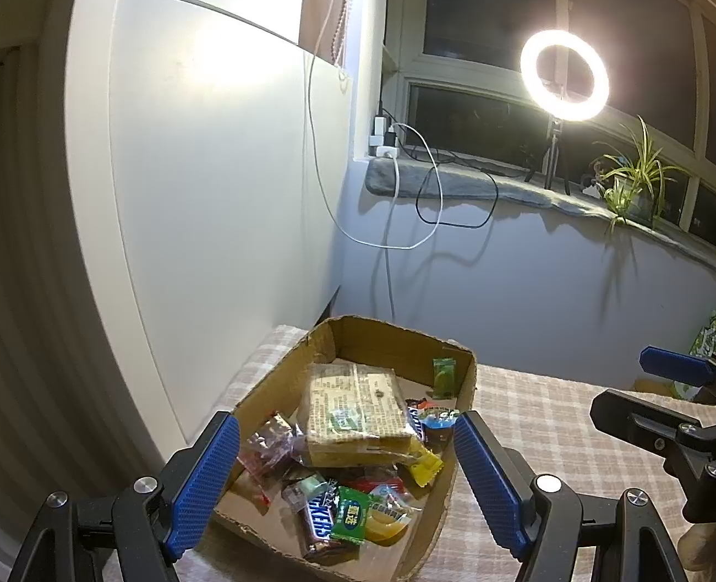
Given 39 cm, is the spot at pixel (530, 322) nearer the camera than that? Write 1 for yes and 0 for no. 0
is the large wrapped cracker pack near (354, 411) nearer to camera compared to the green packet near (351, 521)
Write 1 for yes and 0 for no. 0
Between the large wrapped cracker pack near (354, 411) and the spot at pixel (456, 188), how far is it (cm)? About 60.5 cm, straight-line.
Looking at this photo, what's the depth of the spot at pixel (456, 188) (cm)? The camera is 71.3 cm from the spot at pixel (456, 188).
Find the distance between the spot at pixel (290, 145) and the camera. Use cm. The spot at pixel (290, 145) sits about 43.6 cm away.
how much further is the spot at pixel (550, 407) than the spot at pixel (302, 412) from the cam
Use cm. Roughly 9.1 cm farther from the camera.
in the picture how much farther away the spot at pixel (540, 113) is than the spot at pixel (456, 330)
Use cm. Estimated 32.9 cm.
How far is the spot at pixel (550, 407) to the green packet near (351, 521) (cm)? My estimate is 28.8 cm.
